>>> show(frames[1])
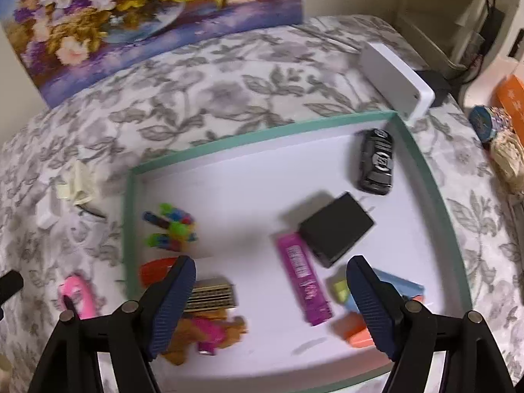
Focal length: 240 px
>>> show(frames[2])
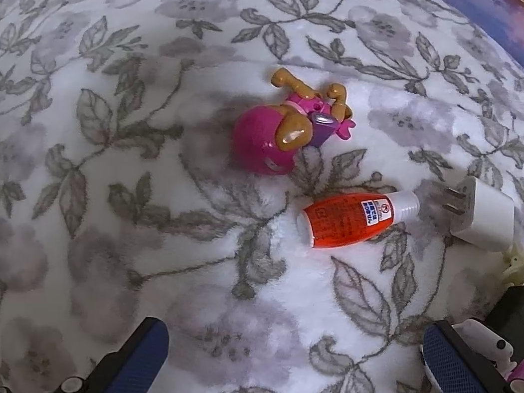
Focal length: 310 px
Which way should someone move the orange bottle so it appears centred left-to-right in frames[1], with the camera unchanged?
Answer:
right
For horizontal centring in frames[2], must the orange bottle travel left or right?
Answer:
left
